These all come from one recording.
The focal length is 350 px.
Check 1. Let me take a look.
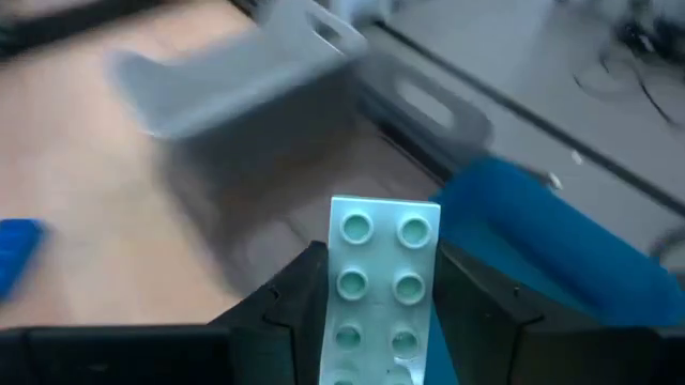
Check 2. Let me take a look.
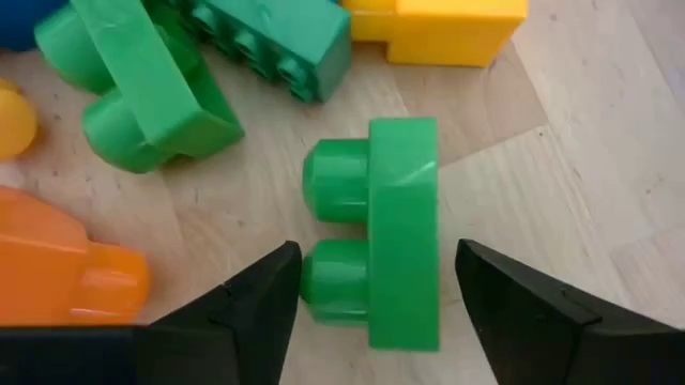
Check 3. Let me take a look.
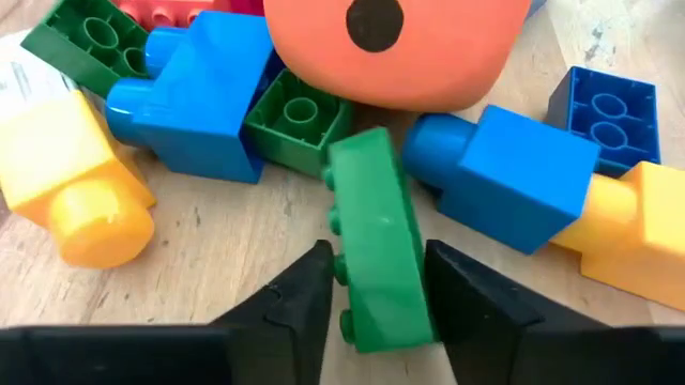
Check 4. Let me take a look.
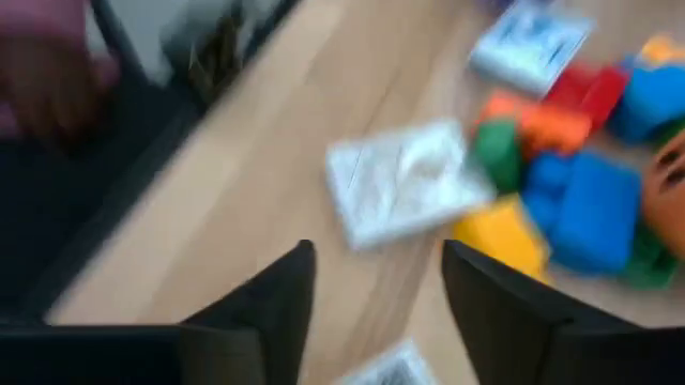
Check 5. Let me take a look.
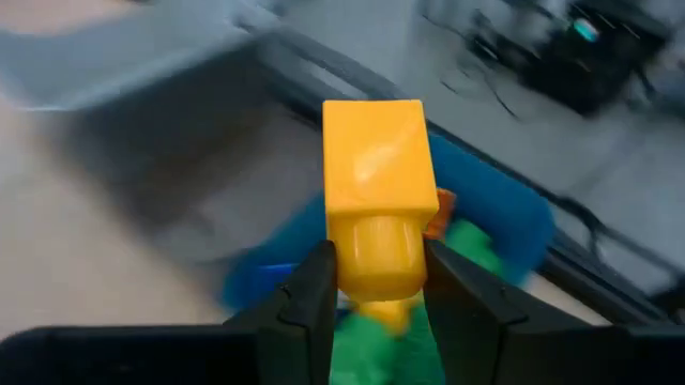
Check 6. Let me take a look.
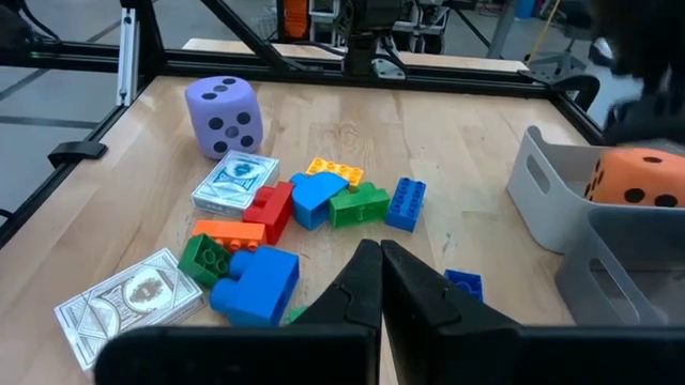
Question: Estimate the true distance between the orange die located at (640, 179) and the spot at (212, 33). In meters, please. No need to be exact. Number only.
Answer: 3.27

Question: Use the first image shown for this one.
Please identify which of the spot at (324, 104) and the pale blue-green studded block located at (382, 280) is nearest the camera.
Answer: pale blue-green studded block located at (382, 280)

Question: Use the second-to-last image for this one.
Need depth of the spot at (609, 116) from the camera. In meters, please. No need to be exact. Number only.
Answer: 1.96

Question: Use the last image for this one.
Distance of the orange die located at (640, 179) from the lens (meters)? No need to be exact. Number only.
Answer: 0.35

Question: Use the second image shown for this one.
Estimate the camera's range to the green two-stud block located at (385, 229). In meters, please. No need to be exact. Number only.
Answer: 0.09

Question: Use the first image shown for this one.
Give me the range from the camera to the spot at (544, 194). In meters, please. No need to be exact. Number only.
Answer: 0.21

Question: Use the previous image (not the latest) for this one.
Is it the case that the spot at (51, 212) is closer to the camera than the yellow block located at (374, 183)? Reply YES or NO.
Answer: NO

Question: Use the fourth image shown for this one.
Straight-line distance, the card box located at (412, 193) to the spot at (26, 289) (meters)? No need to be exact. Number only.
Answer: 0.24

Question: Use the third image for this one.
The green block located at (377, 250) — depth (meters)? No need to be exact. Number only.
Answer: 0.09

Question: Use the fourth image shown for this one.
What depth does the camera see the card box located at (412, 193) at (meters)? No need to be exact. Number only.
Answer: 0.21

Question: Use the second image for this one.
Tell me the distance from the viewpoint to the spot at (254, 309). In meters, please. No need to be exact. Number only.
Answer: 0.07

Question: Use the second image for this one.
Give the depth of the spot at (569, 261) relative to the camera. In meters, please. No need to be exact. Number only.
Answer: 0.12

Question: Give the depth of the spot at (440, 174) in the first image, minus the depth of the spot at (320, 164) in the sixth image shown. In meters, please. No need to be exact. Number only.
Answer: -0.12

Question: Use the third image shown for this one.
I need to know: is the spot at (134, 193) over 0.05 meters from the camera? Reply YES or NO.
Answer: YES

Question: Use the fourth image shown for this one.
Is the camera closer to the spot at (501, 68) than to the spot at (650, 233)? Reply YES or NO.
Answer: NO

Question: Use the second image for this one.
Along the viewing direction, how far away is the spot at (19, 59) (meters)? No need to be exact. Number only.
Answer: 0.14

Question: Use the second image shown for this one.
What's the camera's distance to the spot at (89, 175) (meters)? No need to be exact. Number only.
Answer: 0.13

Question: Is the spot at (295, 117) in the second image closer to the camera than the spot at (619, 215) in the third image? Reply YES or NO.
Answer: NO

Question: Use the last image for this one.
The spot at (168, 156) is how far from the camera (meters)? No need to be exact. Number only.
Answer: 0.44

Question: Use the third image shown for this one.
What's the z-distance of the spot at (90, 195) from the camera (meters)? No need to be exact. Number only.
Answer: 0.11

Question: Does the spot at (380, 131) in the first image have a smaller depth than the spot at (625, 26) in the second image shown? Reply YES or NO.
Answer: NO

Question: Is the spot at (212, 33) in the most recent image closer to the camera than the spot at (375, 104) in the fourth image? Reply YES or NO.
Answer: NO

